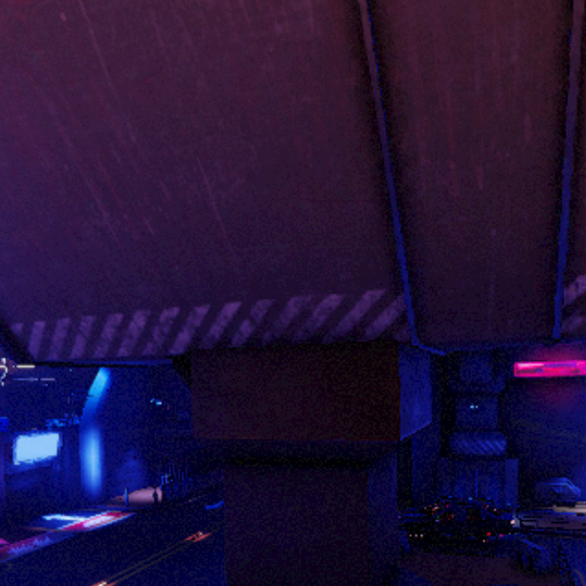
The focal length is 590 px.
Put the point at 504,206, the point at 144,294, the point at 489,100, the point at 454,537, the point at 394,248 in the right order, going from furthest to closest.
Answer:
the point at 454,537 > the point at 144,294 > the point at 394,248 > the point at 504,206 > the point at 489,100

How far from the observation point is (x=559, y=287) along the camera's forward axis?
586cm

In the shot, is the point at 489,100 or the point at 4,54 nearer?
the point at 489,100

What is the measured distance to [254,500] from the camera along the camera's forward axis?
7491 mm

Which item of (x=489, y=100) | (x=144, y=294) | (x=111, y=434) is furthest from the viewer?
(x=111, y=434)

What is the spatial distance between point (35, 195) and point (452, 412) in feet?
101

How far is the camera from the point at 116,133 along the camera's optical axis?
6.00 m

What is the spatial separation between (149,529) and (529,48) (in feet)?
91.3

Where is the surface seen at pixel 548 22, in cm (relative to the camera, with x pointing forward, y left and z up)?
(472, -180, 184)

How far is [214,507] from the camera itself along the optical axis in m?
32.4

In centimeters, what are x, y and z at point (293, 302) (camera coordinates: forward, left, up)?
(679, 1, -16)

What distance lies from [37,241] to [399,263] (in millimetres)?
4224

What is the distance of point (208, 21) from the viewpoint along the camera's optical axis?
5.22m

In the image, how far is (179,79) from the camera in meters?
5.56

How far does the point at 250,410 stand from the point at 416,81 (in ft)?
13.3

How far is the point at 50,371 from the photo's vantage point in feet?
134

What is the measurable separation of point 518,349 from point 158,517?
21909mm

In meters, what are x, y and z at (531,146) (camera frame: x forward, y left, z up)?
(5.23, -1.94, 1.13)

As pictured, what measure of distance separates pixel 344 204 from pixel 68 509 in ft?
108

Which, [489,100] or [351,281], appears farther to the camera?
[351,281]

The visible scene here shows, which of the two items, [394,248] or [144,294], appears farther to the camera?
[144,294]

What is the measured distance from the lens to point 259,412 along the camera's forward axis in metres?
7.21

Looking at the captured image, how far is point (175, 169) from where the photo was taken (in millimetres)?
6100
